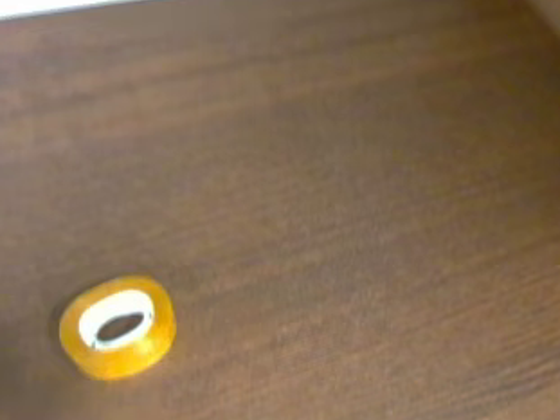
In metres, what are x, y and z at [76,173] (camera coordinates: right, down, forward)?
(-0.132, -0.023, 0.420)

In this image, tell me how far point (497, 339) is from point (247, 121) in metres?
0.240

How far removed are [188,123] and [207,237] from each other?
10.1 centimetres

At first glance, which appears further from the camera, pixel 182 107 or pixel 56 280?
pixel 182 107

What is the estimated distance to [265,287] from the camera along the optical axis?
1.217 feet

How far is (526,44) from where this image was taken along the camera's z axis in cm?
52.1

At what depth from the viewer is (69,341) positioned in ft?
1.097

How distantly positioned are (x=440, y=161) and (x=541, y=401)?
0.626ft

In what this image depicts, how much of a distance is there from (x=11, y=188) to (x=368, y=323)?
245 millimetres

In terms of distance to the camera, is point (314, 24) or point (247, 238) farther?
point (314, 24)

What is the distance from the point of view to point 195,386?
0.335 metres

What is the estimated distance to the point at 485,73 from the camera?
0.495 m

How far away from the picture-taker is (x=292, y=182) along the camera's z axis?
16.51 inches

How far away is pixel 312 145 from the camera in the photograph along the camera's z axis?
0.440 metres

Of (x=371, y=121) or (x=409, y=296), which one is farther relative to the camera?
(x=371, y=121)

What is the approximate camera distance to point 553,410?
324mm

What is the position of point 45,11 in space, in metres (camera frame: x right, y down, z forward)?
(-0.182, -0.157, 0.514)

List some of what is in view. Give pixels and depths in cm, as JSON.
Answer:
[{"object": "yellow tape", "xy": [119, 325], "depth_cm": 35.7}]
